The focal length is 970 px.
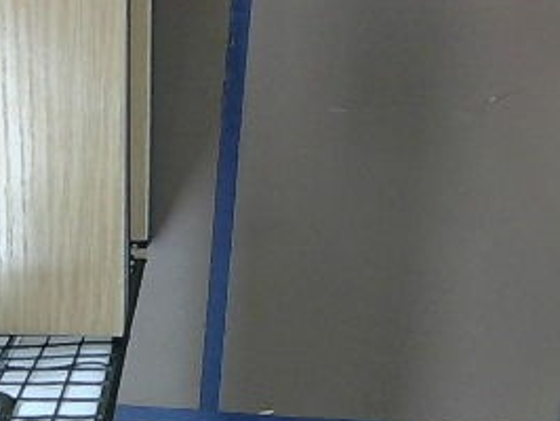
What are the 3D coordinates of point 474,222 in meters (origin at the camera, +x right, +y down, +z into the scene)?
(0.095, 0.005, 0.492)

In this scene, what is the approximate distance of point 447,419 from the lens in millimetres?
506

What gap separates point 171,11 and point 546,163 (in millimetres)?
197

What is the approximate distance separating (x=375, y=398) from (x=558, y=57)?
0.624 feet

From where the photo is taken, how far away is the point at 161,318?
1.583 ft

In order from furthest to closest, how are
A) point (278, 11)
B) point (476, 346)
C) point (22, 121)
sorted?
point (476, 346) → point (278, 11) → point (22, 121)

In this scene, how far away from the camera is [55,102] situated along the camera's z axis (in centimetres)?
39.4

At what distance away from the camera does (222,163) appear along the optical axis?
18.66 inches

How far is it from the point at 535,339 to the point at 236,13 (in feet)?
0.721

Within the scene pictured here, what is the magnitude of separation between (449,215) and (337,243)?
2.22 inches

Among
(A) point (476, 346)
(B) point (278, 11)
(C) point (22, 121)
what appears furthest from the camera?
(A) point (476, 346)

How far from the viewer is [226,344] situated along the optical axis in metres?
0.489

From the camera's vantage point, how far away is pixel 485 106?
0.484 m

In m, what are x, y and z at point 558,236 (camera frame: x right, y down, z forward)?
(0.136, 0.013, 0.496)

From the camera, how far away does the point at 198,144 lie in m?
0.470

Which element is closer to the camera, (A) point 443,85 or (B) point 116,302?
(B) point 116,302

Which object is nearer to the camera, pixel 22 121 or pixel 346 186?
pixel 22 121

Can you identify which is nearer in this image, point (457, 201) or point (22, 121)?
point (22, 121)

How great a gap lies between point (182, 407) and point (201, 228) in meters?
0.092

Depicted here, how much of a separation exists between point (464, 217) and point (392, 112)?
0.063 meters

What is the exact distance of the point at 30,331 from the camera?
1.352 ft

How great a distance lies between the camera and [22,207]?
39.9 centimetres

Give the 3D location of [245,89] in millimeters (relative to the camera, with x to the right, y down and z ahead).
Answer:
(-17, -59, 470)
